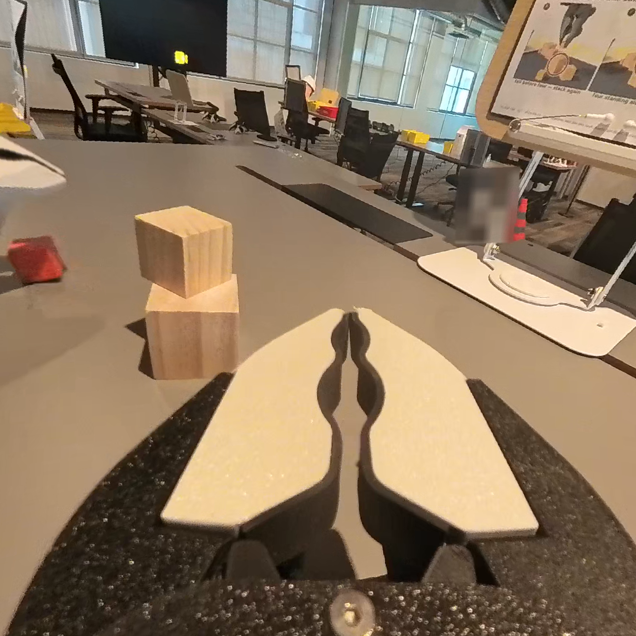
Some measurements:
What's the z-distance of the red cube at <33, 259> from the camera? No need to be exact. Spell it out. thirty-two centimetres
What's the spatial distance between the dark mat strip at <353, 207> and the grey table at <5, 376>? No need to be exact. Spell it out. fifty centimetres
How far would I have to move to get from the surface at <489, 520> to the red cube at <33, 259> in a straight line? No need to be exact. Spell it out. thirty-six centimetres
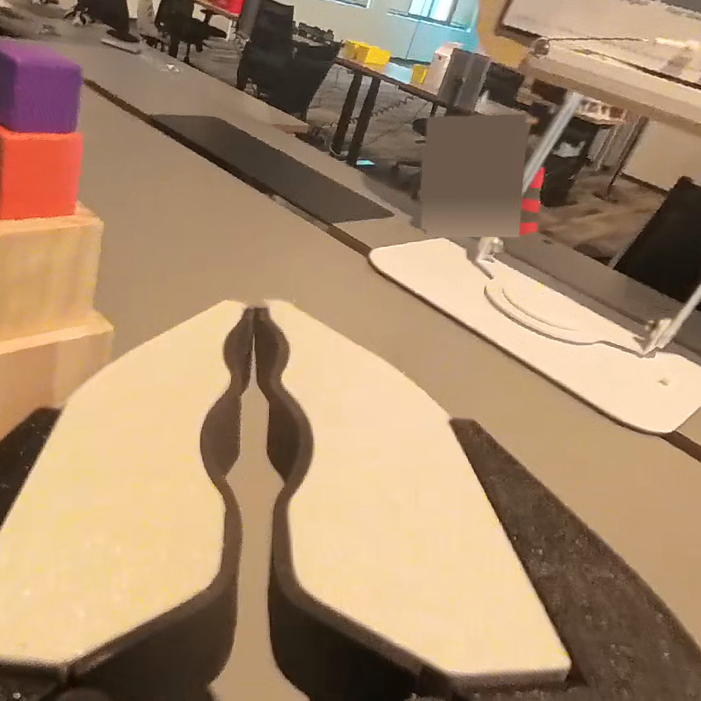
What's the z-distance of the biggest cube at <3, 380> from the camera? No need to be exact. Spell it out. twenty centimetres
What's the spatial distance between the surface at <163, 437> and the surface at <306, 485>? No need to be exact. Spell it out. two centimetres
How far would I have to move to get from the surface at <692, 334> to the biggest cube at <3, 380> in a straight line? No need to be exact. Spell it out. two hundred eleven centimetres
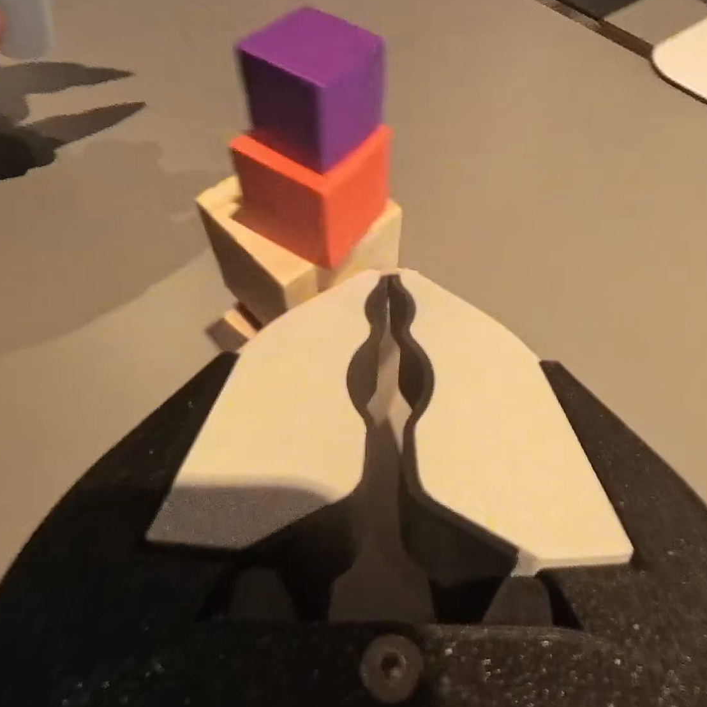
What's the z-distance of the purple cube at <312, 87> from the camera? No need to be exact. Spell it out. nine centimetres
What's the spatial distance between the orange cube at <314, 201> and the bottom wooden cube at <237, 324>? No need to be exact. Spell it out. seven centimetres
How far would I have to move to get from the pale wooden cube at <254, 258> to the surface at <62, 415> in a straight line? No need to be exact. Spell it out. twelve centimetres
